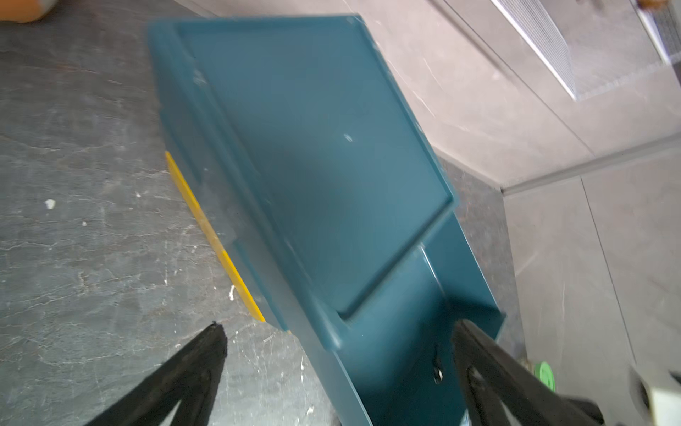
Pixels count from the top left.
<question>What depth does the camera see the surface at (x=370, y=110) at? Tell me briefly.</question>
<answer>Maybe 20.7 cm.</answer>
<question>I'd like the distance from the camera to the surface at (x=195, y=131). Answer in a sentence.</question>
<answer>Its depth is about 14.7 cm.</answer>
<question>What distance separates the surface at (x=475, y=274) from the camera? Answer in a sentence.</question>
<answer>That's 26.3 cm.</answer>
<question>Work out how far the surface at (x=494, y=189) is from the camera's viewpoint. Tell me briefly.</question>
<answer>Roughly 78.5 cm.</answer>
